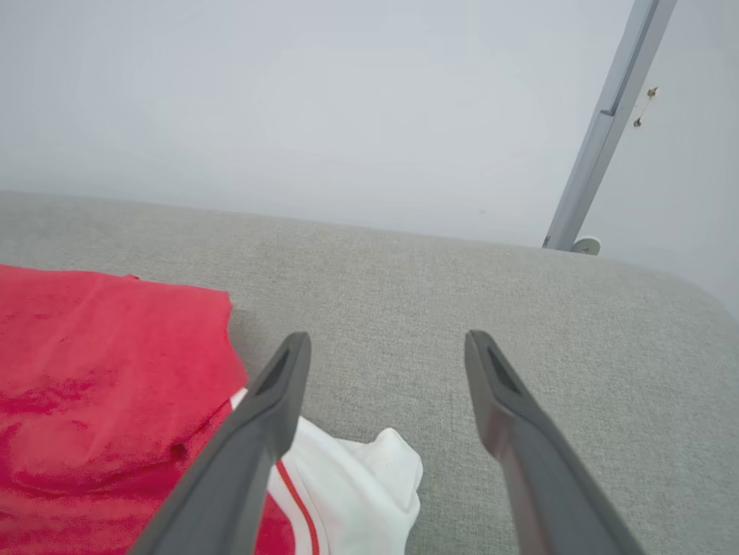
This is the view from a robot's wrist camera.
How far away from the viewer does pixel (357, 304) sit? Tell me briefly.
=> Maybe 315 mm.
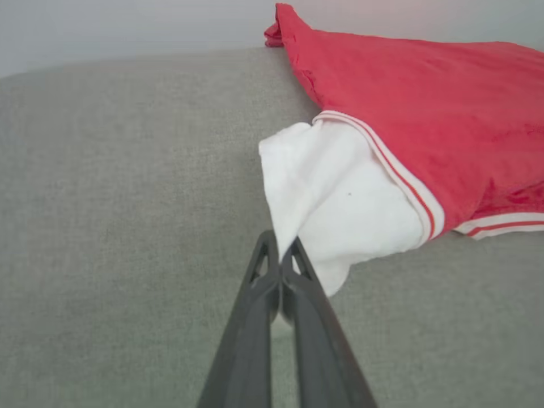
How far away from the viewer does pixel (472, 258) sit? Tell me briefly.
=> Maybe 192 mm.
